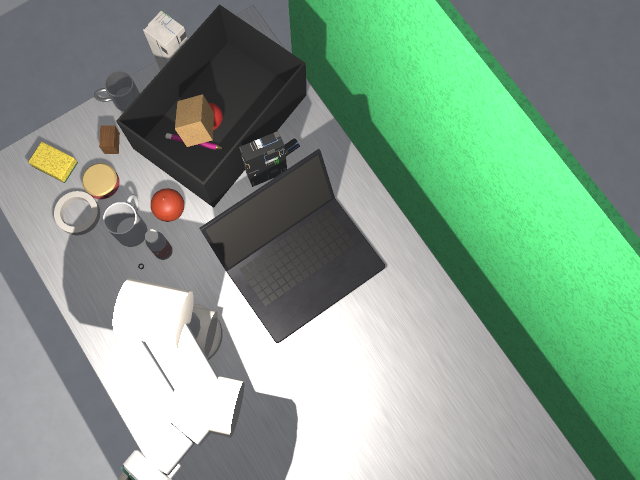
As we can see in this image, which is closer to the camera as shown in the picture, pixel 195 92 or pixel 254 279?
pixel 254 279

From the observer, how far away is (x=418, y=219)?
2.22 meters

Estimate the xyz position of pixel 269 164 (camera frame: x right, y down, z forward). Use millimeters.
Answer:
(-119, -178, 1799)

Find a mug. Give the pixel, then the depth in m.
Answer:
[123, 220], 1.864 m

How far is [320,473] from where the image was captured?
5.621 ft

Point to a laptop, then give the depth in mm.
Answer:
(292, 248), 1837 mm

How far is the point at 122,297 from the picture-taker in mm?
1344

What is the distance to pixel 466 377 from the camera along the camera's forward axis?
5.805ft

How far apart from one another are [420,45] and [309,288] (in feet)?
2.05

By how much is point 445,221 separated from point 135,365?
0.86 m

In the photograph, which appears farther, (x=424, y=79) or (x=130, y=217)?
(x=130, y=217)

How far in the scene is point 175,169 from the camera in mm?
1776

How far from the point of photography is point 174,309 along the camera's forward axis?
1.34 metres

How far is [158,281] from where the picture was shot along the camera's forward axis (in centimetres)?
182.8

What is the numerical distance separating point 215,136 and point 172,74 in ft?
0.61

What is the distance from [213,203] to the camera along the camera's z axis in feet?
6.08

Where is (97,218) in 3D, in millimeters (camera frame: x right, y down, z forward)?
(-542, -52, 1855)

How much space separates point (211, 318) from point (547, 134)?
0.81m

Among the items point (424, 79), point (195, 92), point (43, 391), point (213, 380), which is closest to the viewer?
point (213, 380)
